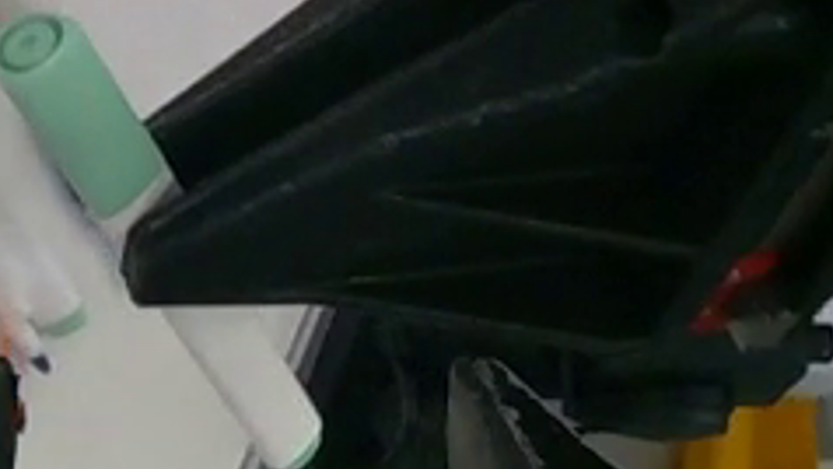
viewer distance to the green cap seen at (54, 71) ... 16.6 cm
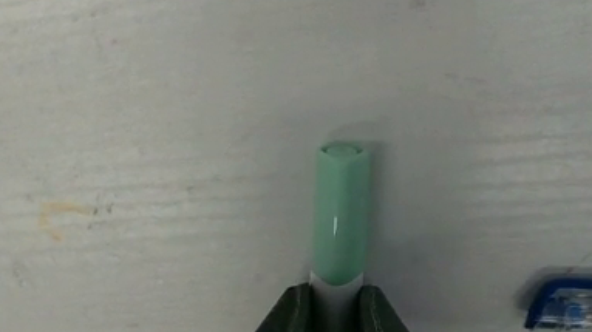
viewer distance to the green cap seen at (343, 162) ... 13.0 cm
